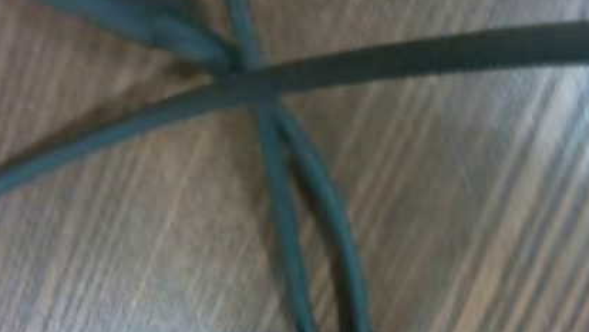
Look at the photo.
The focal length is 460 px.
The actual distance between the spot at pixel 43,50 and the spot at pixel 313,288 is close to 2.9 inches.
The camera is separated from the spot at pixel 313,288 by 3.7 inches.
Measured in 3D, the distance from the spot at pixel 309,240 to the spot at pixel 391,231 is 0.7 inches.
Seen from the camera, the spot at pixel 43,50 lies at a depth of 4.0 inches.
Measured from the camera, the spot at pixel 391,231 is 3.8 inches away.
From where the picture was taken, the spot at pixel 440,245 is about 3.7 inches away.
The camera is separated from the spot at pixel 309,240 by 3.7 inches.
